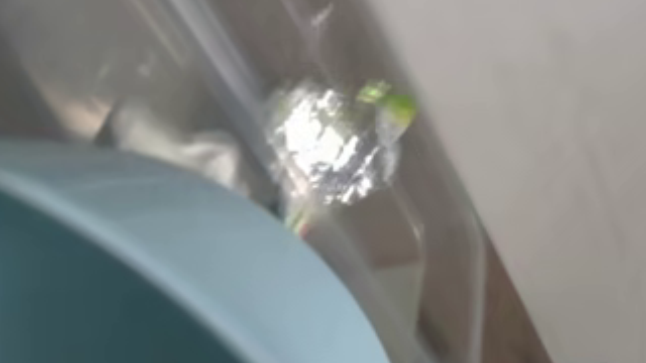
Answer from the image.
1. From this vantage point, how far off is the point at (162, 13) (metres)?
approximately 0.312 m
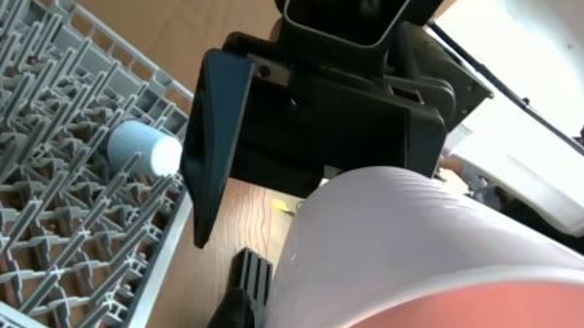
2. From this vantage point, how far off is the point at (67, 115) (metres)?
approximately 0.570 m
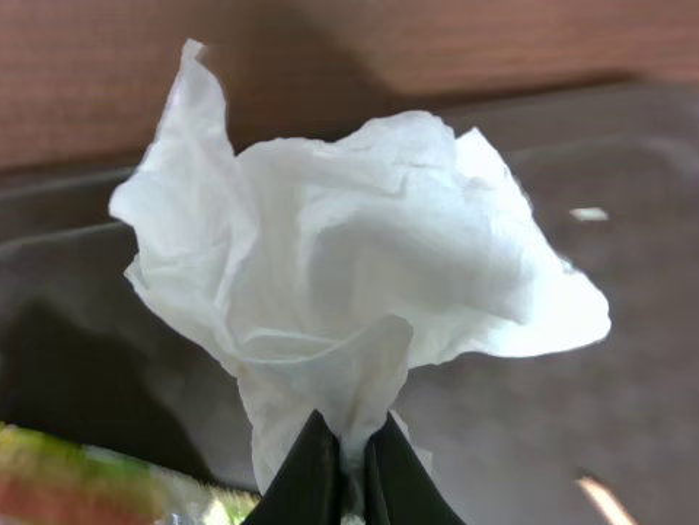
3. From this vantage point, how far off is the point at (685, 346) (metres)?
approximately 0.165 m
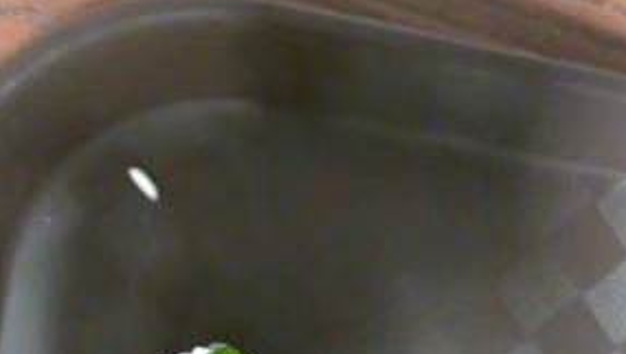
4. From this vantage point, how far off is the point at (225, 185) (metres)?
approximately 0.120 m
